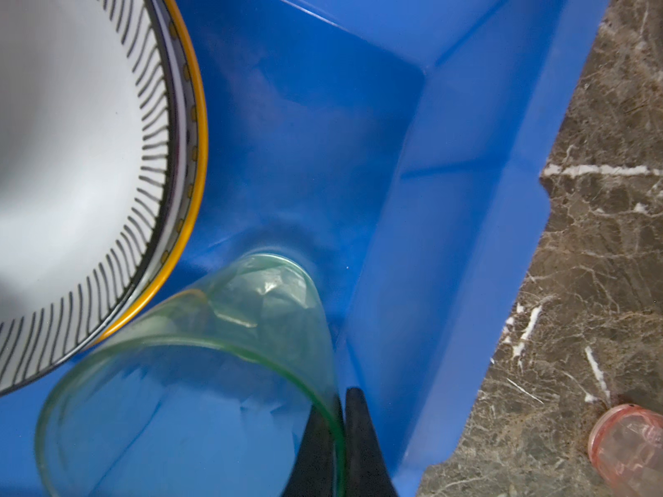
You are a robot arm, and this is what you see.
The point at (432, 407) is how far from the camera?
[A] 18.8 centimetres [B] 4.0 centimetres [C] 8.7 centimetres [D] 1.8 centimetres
C
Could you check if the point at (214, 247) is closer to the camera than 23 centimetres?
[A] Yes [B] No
A
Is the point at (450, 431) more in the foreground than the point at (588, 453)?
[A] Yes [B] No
A
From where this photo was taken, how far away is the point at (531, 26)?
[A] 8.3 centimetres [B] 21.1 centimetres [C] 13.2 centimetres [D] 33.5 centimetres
A
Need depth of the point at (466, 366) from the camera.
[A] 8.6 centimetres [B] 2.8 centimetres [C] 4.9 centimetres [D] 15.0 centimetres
A
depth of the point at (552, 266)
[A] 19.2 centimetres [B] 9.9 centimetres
A
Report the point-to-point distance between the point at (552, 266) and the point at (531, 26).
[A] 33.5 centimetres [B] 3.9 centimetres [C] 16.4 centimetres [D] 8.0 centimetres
C
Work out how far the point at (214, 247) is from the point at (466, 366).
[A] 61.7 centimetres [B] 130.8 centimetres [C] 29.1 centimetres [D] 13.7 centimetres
D
